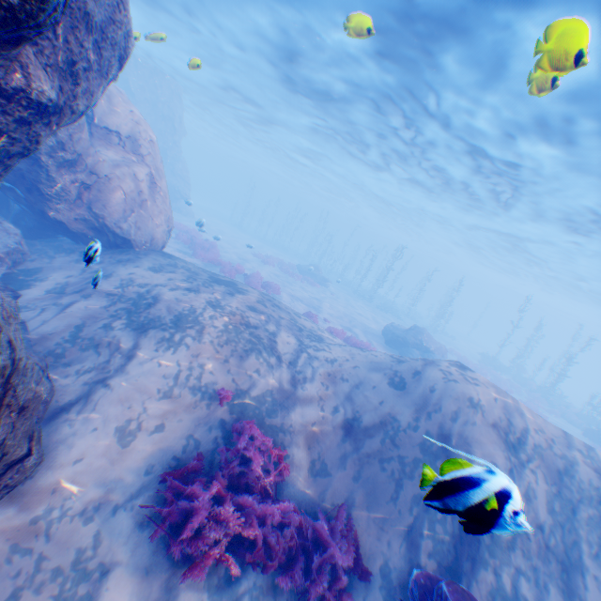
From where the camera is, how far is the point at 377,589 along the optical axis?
4.77m

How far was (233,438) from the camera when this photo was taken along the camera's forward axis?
5.34 m

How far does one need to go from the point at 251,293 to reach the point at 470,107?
42.6 feet

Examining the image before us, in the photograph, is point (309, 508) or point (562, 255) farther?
point (562, 255)

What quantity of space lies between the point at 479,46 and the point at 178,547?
50.6 feet

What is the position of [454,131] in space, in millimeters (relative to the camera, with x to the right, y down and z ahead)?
(8249, -9001, 16047)

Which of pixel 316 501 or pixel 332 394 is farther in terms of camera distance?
pixel 332 394

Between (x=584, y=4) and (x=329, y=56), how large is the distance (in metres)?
10.4

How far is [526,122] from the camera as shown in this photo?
12719mm

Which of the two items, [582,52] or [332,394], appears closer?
[582,52]

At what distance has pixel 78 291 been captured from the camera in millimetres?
7660

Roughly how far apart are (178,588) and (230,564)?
666mm

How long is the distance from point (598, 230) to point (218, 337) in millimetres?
24882

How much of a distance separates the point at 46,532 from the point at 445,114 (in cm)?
1947

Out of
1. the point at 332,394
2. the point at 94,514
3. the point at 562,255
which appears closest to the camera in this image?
the point at 94,514

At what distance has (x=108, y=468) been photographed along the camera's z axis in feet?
14.8

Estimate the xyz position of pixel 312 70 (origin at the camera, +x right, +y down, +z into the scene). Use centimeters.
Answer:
(66, -1295, 1695)

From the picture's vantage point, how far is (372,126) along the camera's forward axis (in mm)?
20219

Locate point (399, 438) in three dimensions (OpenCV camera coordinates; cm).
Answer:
(203, 282, 615)

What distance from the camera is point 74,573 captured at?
3.60 metres

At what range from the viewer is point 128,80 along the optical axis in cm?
2977

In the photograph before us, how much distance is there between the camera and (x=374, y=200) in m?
44.3

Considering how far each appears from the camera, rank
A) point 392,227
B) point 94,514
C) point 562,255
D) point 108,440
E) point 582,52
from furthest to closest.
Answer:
point 392,227, point 562,255, point 108,440, point 94,514, point 582,52
